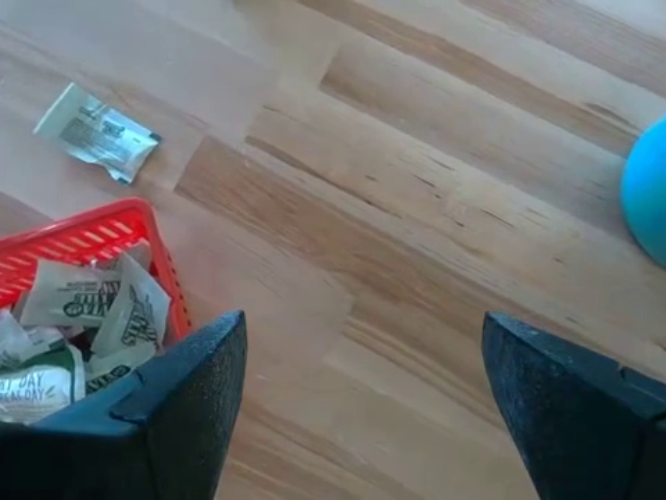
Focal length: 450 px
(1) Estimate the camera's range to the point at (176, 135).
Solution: 25.8 cm
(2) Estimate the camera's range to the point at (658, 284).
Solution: 24.8 cm
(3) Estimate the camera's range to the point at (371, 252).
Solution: 25.0 cm
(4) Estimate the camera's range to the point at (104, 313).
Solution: 21.5 cm
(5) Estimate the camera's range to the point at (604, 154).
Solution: 25.7 cm
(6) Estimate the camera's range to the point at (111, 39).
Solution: 26.5 cm
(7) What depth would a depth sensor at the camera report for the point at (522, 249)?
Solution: 25.1 cm
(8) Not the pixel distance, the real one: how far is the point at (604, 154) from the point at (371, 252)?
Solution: 14.5 cm
